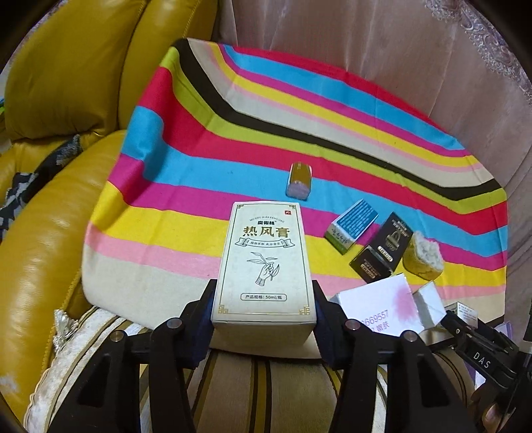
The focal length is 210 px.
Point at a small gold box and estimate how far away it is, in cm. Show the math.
Pixel: (299, 180)
Endpoints: (288, 178), (311, 183)
Span in the image = sqrt((311 - 288)^2 + (183 - 178)^2) = 24 px
True span ≈ 2.8 cm
Depth = focal length * true span / span in the image = 210 * 2.8 / 24 = 24.5 cm
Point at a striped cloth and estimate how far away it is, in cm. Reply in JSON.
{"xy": [186, 173], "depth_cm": 24.6}
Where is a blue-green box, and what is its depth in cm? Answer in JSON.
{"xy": [352, 226], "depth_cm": 19.9}
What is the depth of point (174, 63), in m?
0.19
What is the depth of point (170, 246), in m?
0.18
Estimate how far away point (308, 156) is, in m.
0.32
